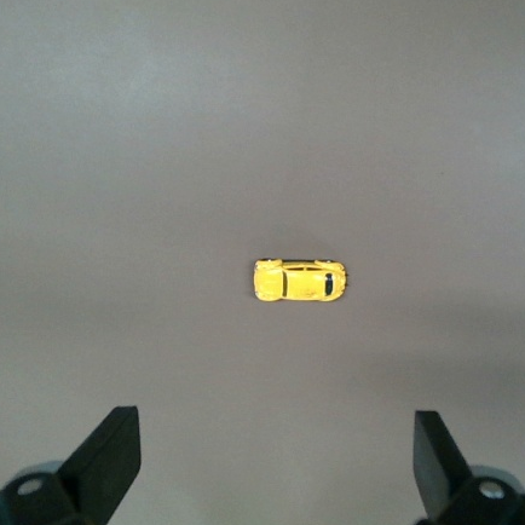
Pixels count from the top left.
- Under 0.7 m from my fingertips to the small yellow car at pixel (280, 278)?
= Yes.
